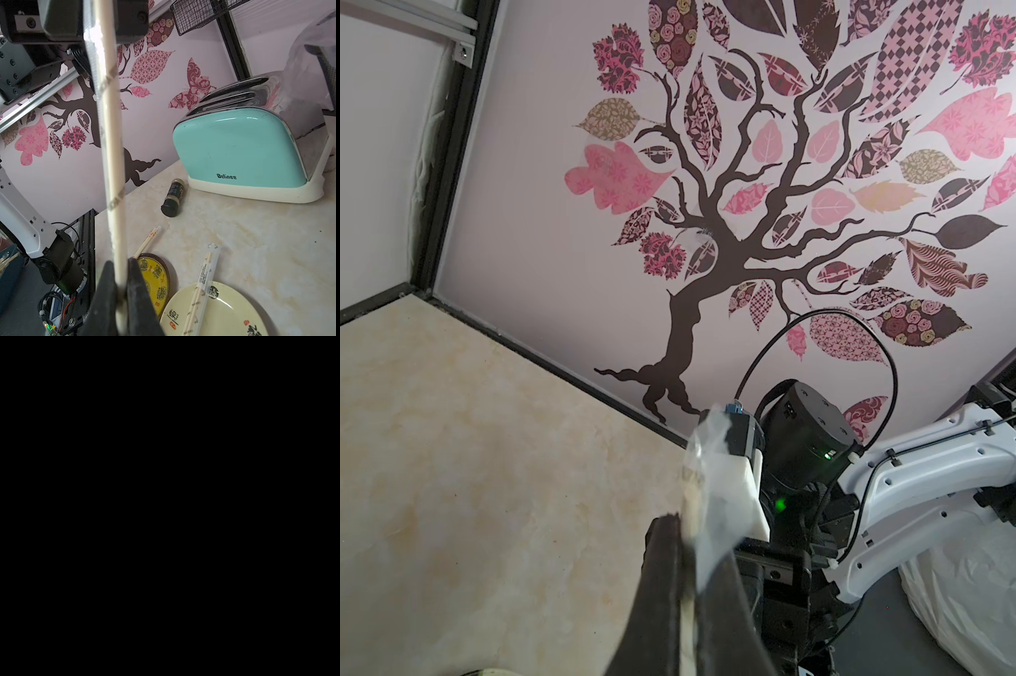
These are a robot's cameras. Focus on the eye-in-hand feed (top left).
the point at (75, 172) vs the point at (282, 21) closest ... the point at (282, 21)
camera depth of the point at (311, 49) ... 241 mm
extra depth of the point at (177, 189) over the point at (137, 9) ... 455 mm
the point at (282, 21) distance from the point at (84, 89) ... 590 mm
